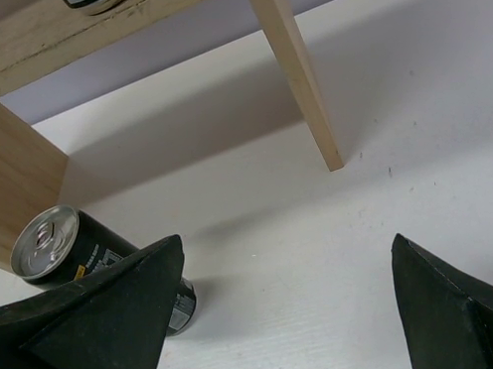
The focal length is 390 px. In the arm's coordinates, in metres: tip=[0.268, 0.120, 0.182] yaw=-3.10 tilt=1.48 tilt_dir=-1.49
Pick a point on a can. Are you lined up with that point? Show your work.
Can: pixel (65, 245)
Where the gripper would land if lowered straight down: (381, 351)
Gap right in the image ≈ -0.164 m
Gap up in the image ≈ 0.045 m
Image right, in the arm's axes = (cos(yaw), sin(yaw)) = (cos(-3.10), sin(-3.10)) = (-0.999, -0.042)
Image up, in the arm's axes = (-sin(yaw), cos(yaw)) = (0.042, -0.999)
Move = gap right × image right + gap up × image up = -0.164 × (-0.999, -0.042) + 0.045 × (0.042, -0.999) = (0.166, -0.038) m
Target = tip + move = (0.268, 0.120) + (0.166, -0.038) = (0.434, 0.082) m
Length of the move = √(0.166² + (-0.038)²) = 0.170 m
Lined up (within 0.02 m)? 0.170 ≥ 0.02, so no
